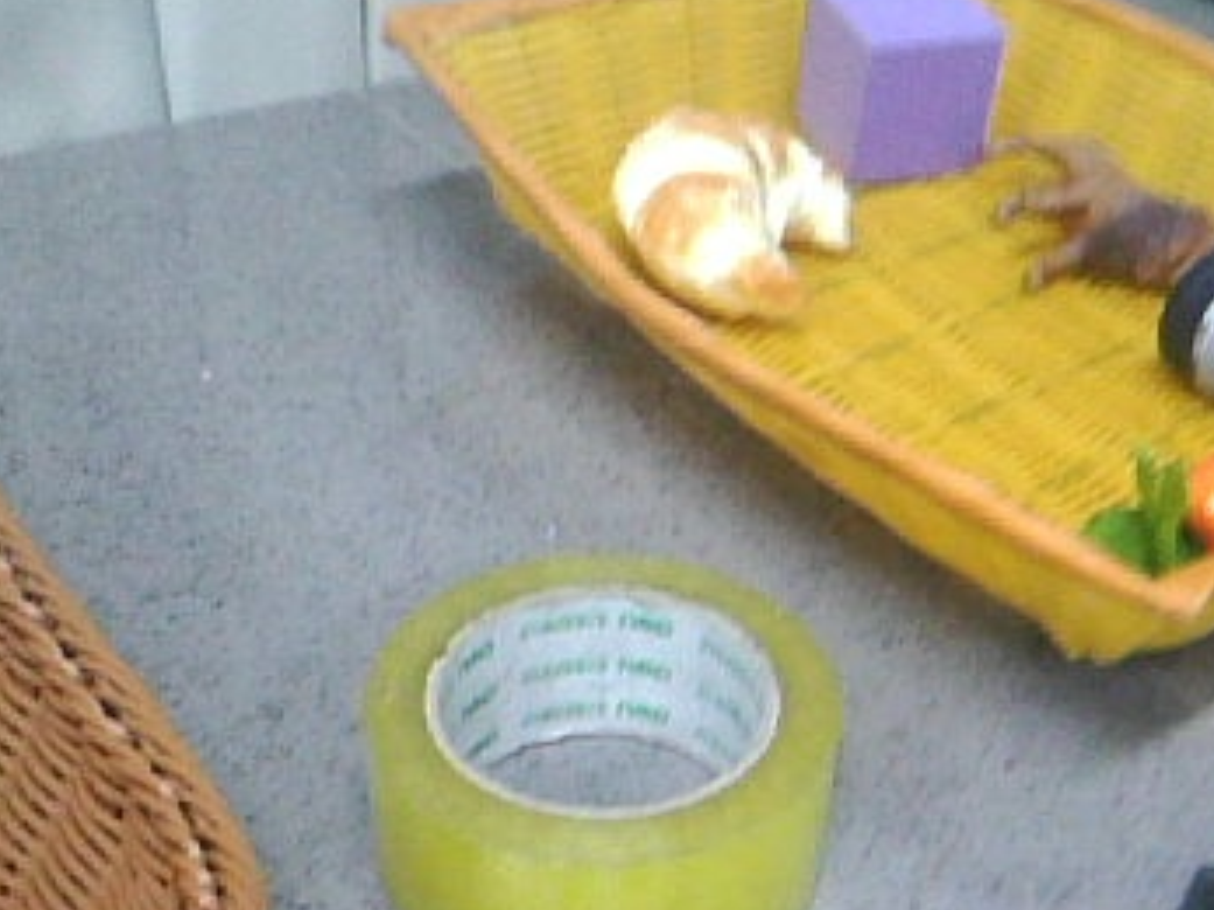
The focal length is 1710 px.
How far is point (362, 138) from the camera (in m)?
0.732
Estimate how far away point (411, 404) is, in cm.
57.3
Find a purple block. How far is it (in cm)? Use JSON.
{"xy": [904, 57], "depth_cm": 65.6}
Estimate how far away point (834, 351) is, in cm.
60.5
